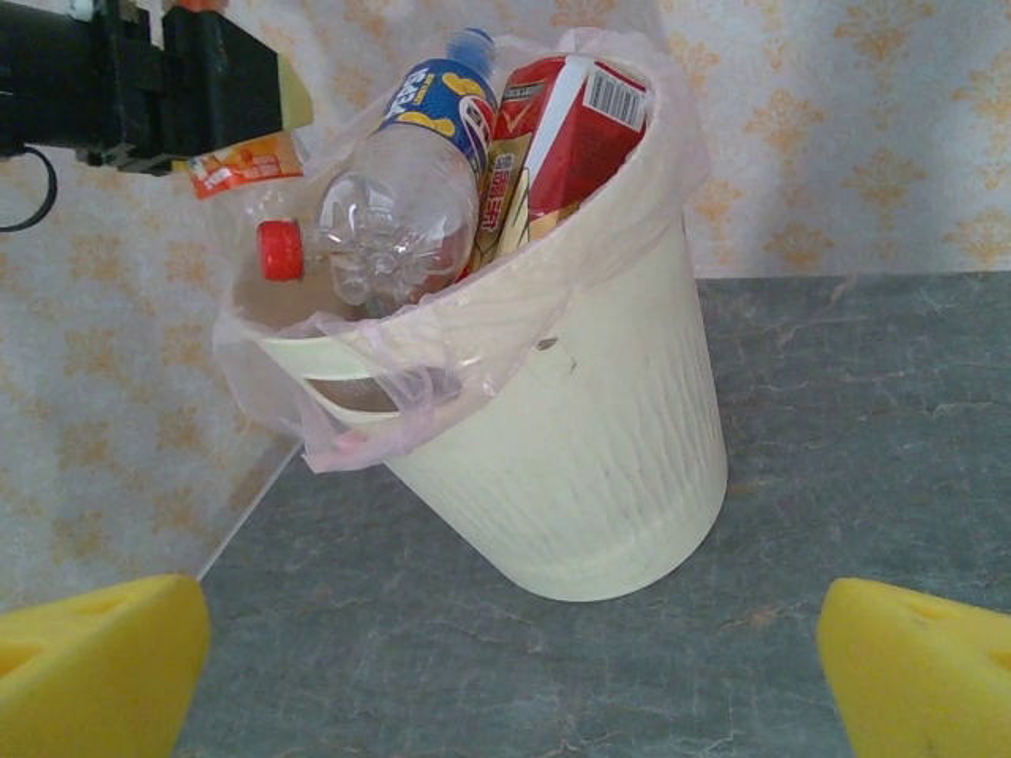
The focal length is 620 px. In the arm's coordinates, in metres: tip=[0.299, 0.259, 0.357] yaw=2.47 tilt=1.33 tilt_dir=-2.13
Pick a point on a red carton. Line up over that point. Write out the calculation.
Red carton: at (569, 127)
Spot straight below the gripper: below the image
Offset right in the image ≈ 0.019 m
Offset up in the image ≈ 0.231 m
Image right, in the arm's axes = (cos(yaw), sin(yaw)) = (cos(2.47), sin(2.47)) = (-0.783, 0.622)
Image up, in the arm's axes = (-sin(yaw), cos(yaw)) = (-0.622, -0.783)
Move = offset right × image right + offset up × image up = 0.019 × (-0.783, 0.622) + 0.231 × (-0.622, -0.783) = (-0.159, -0.169) m
Goal = tip + move = (0.299, 0.259) + (-0.159, -0.169) = (0.140, 0.090) m
Length of the move = √((-0.159)² + (-0.169)²) = 0.232 m
Lined up before moving (within 0.02 m)? 0.232 ≥ 0.02, so no
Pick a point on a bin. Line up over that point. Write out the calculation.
Bin: at (585, 458)
Spot straight below the gripper: below the image
Offset right in the image ≈ -0.033 m
Offset up in the image ≈ 0.180 m
Image right, in the arm's axes = (cos(yaw), sin(yaw)) = (cos(2.47), sin(2.47)) = (-0.783, 0.622)
Image up, in the arm's axes = (-sin(yaw), cos(yaw)) = (-0.622, -0.783)
Move = offset right × image right + offset up × image up = -0.033 × (-0.783, 0.622) + 0.180 × (-0.622, -0.783) = (-0.086, -0.161) m
Goal = tip + move = (0.299, 0.259) + (-0.086, -0.161) = (0.213, 0.098) m
Length of the move = √((-0.086)² + (-0.161)²) = 0.183 m
Lined up before moving (within 0.02 m)? 0.183 ≥ 0.02, so no
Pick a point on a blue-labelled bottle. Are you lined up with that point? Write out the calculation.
Blue-labelled bottle: at (405, 190)
Spot straight below the gripper: below the image
Offset right in the image ≈ -0.045 m
Offset up in the image ≈ 0.180 m
Image right, in the arm's axes = (cos(yaw), sin(yaw)) = (cos(2.47), sin(2.47)) = (-0.783, 0.622)
Image up, in the arm's axes = (-sin(yaw), cos(yaw)) = (-0.622, -0.783)
Move = offset right × image right + offset up × image up = -0.045 × (-0.783, 0.622) + 0.180 × (-0.622, -0.783) = (-0.077, -0.169) m
Goal = tip + move = (0.299, 0.259) + (-0.077, -0.169) = (0.222, 0.090) m
Length of the move = √((-0.077)² + (-0.169)²) = 0.186 m
Lined up (within 0.02 m)? 0.186 ≥ 0.02, so no
